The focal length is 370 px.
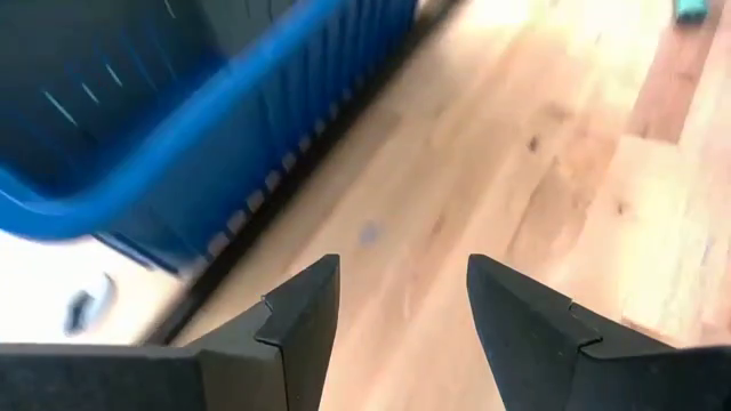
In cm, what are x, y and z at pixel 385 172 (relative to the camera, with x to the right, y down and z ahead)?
(1.9, -3.9, 40.1)

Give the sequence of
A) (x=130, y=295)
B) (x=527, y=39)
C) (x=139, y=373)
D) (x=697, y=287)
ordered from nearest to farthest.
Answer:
(x=139, y=373) < (x=697, y=287) < (x=130, y=295) < (x=527, y=39)

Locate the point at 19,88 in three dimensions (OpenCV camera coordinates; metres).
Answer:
(-0.315, -0.109, 0.332)

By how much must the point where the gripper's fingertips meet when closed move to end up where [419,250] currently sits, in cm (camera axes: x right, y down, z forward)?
(3.6, 1.9, 22.6)

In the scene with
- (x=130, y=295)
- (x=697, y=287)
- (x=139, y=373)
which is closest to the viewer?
(x=139, y=373)

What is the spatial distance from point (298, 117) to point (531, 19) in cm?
36.3

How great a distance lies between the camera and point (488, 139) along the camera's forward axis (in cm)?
39.2

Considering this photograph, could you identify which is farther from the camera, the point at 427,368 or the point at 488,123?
the point at 488,123

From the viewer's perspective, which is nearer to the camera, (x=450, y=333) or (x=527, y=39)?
(x=450, y=333)

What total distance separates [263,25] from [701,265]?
47.9cm

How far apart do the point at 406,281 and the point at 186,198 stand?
0.186 metres

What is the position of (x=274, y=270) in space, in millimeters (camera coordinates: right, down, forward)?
(-90, 59, 356)

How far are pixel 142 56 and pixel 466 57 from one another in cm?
39.1

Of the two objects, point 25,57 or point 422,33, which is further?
point 422,33

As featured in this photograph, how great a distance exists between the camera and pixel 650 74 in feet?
1.273

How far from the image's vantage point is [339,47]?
0.349 meters

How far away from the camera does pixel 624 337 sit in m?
0.061

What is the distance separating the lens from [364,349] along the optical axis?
0.295m

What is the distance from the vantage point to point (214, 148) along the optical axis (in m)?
0.261

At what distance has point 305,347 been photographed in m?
0.062

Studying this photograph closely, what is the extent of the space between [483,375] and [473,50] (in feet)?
1.318

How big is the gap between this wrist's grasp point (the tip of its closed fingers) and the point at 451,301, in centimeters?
20.7

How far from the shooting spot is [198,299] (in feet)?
1.124

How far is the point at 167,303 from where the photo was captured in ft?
1.126

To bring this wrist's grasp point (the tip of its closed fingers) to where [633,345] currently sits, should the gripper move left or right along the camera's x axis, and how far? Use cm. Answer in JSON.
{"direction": "right", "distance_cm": 3.2}

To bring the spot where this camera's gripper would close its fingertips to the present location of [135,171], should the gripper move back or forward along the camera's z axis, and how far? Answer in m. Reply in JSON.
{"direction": "forward", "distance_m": 0.105}

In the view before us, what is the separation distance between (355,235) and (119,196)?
204 millimetres
